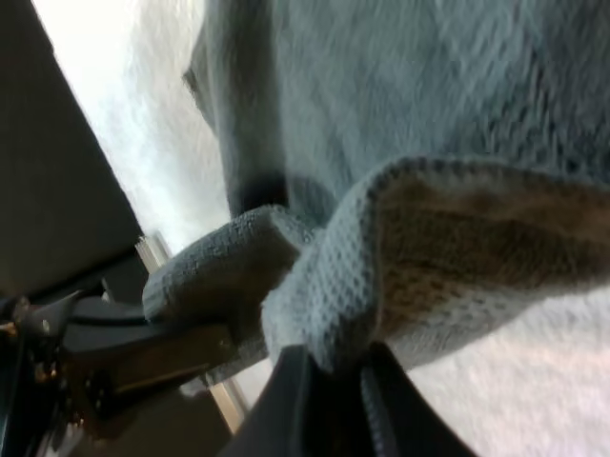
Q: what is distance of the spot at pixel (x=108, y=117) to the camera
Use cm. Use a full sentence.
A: From where the picture was taken, the spot at pixel (x=108, y=117) is about 61.5 centimeters away.
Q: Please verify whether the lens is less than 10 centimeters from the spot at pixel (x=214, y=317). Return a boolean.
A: false
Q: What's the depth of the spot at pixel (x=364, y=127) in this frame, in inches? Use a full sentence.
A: Seen from the camera, the spot at pixel (x=364, y=127) lies at a depth of 9.4 inches.
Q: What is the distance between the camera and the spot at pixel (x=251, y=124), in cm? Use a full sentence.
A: Relative to the camera, the spot at pixel (x=251, y=124) sits at a depth of 30.2 centimeters.
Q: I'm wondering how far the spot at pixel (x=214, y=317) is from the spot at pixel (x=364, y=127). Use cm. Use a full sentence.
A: Going straight from the spot at pixel (x=364, y=127) to the spot at pixel (x=214, y=317) covers 11.3 centimeters.
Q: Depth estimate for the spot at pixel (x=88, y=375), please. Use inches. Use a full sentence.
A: From the lens, the spot at pixel (x=88, y=375) is about 10.1 inches away.
